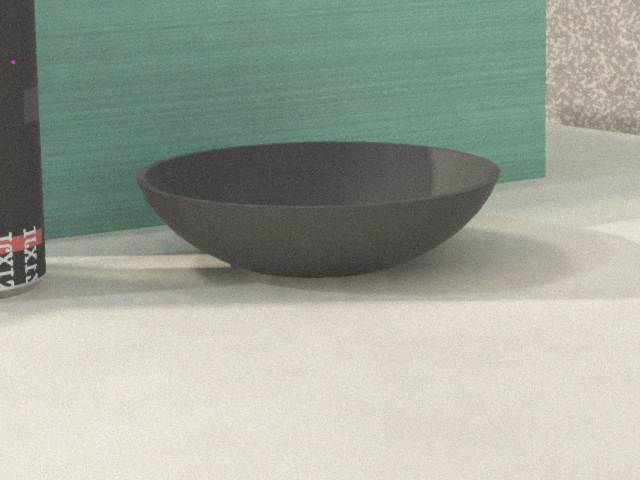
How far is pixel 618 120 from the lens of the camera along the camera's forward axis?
3600mm

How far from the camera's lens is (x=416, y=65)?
948 mm

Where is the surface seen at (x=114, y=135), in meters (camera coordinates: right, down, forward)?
(-0.081, -0.041, 0.886)

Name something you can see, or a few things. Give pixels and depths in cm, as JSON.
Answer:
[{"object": "bowl", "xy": [318, 183], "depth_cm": 88.7}]

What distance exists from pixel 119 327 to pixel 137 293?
4.8 cm

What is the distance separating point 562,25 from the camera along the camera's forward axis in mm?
3637

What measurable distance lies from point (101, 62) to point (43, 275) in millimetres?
115

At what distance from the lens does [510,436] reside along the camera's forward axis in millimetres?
618

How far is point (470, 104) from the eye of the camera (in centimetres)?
96.5

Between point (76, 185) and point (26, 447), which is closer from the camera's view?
point (26, 447)

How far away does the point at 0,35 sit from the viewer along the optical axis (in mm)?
764

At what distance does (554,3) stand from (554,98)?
0.154 m

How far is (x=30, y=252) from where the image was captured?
2.582 ft

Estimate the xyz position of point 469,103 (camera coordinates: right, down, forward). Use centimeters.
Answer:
(6.4, -5.8, 96.4)

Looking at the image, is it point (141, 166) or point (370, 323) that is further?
point (141, 166)

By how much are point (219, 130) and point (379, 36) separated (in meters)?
0.082

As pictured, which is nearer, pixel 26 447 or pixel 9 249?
pixel 26 447

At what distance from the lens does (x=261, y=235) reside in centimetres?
77.7
